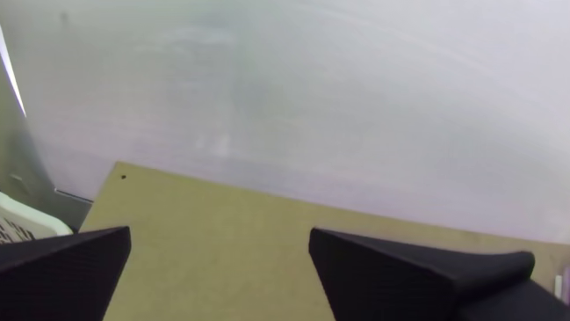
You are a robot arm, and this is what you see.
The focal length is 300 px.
Q: Next, the distance between pixel 166,1 and the white basket at 3,201. Reply in plain English.
A: Estimated: 381 millimeters.
Q: Next, the distance between pixel 74,224 and pixel 234,273. Reply in plain English.
A: Estimated: 931 millimeters.
Q: Next, the distance between pixel 286,105 and pixel 155,288. Reply in plain English.
A: Estimated: 322 millimeters.
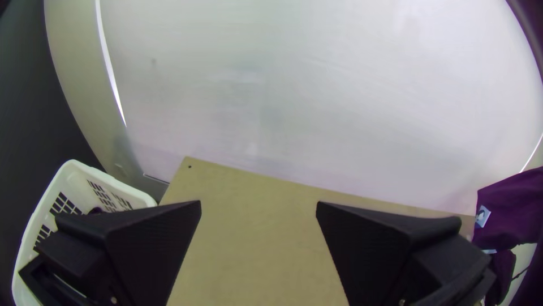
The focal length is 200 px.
Q: Next, the distance between pixel 111,131 and pixel 287,85. Reply in plain English.
A: Estimated: 786 millimeters.
Q: Next, the distance between pixel 356,92 and pixel 179,64. Reply in plain English.
A: Estimated: 411 millimeters.
Q: Next, the distance between pixel 422,205 and pixel 274,165. Reply in plain English.
A: Estimated: 611 millimeters.
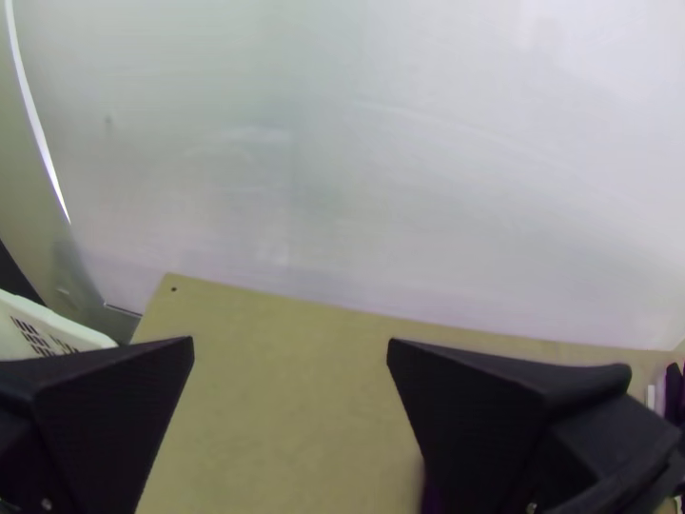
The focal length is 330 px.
Q: Next, the distance between pixel 246,261 and pixel 163,295. Reply in plain English.
A: Estimated: 196 millimeters.
Q: Next, the distance between pixel 523,288 and pixel 312,244. Reply in plain English.
A: Estimated: 394 millimeters.
Q: Next, the distance between pixel 378,32 and pixel 385,342. Reply in plain English.
A: Estimated: 365 millimeters.
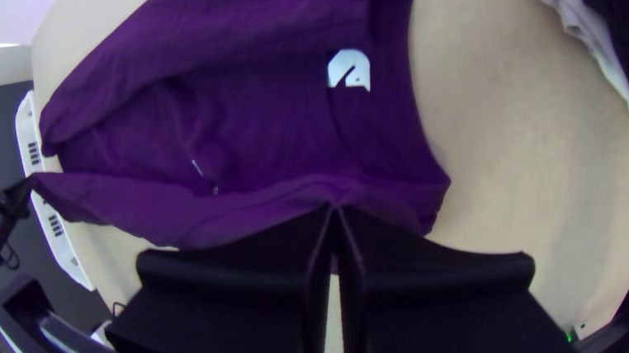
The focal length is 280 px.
Q: Next, the distance between pixel 486,32 and the shirt at 253,122. Reply in plain English.
A: Estimated: 196 millimeters.
Q: Next, the distance between pixel 258,87 and pixel 426,279. Reply in plain English.
A: Estimated: 210 millimeters.
Q: Next, the distance between pixel 399,163 and pixel 191,91. Reply in plain English.
A: Estimated: 192 millimeters.
